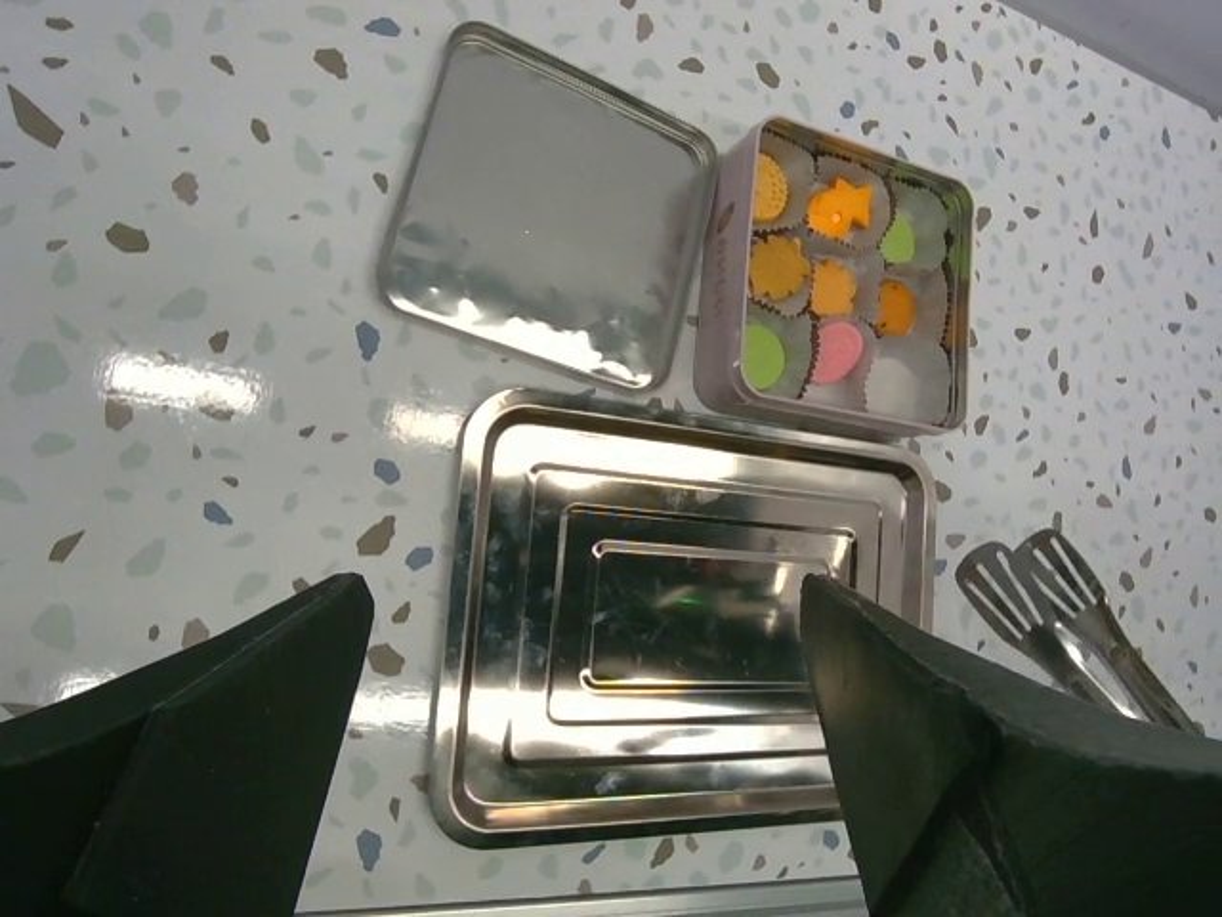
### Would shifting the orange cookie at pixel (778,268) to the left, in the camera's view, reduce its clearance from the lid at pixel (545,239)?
Yes.

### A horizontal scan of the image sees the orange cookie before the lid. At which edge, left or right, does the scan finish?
Left.

